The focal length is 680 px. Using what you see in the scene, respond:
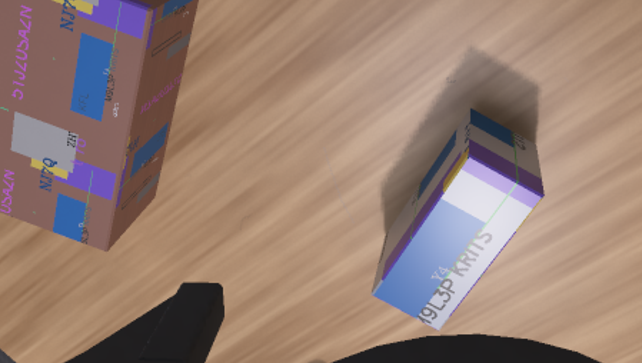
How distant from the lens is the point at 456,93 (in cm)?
26.2

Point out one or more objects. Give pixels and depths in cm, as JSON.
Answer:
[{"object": "box", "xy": [458, 219], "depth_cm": 24.0}]

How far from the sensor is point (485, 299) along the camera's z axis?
0.306m

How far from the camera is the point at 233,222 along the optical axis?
0.315 m

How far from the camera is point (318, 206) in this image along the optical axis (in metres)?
0.301

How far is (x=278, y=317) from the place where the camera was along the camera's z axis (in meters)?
0.337

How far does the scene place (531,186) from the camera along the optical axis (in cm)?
23.0

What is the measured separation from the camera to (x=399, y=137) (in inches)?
10.89

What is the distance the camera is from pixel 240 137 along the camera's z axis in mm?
293
